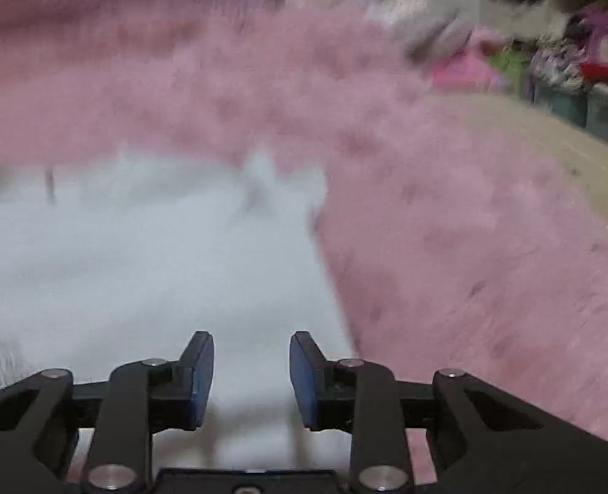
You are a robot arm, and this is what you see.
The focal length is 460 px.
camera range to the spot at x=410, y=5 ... 1073mm
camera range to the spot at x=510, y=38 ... 2081mm
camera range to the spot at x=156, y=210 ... 350mm
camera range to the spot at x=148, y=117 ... 585mm
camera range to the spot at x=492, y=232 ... 282mm
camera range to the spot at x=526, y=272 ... 243mm
